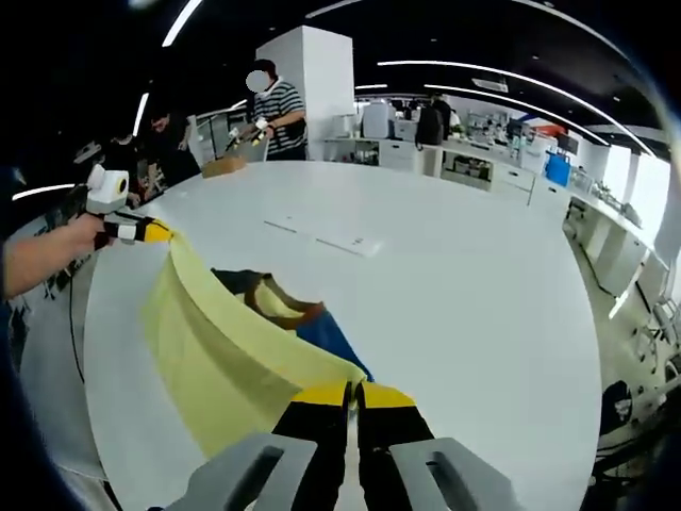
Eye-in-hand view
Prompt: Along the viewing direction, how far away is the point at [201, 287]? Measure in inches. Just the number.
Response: 8.4

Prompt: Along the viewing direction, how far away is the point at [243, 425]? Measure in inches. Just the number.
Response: 5.8

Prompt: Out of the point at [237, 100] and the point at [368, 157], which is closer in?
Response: point at [368, 157]

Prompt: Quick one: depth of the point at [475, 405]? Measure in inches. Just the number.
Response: 6.8

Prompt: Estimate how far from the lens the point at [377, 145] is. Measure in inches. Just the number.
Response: 89.6

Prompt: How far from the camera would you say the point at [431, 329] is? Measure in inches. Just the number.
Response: 10.0

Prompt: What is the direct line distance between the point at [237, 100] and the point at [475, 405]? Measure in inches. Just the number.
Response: 244.3

